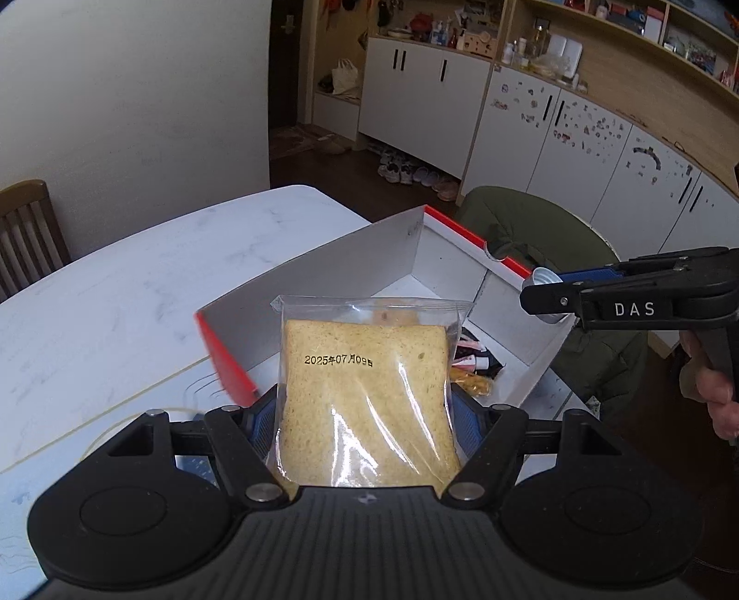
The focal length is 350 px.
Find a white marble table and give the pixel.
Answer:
(139, 286)

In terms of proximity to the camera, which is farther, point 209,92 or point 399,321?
point 209,92

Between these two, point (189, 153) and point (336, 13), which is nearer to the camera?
point (189, 153)

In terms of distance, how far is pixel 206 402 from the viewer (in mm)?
306

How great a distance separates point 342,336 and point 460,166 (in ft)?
6.957

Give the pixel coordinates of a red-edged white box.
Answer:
(324,259)

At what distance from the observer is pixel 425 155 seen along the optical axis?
2.141m

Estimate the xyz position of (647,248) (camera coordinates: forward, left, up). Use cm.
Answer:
(129.5, -141.5, 30.0)

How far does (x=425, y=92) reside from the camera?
1.863 metres

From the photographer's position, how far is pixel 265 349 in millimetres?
337

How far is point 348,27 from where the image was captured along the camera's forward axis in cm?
209.1

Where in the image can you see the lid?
[541, 274]

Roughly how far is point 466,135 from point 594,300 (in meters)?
2.024

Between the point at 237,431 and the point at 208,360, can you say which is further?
the point at 208,360

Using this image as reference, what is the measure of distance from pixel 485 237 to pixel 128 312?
0.646 m

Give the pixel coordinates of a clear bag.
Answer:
(365, 393)

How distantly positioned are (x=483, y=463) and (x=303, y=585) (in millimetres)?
48

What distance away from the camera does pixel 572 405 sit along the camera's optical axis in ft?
1.134

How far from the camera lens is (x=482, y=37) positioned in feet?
5.032

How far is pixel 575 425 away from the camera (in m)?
0.079

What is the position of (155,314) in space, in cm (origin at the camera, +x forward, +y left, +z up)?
(37.1, 26.0, -0.8)
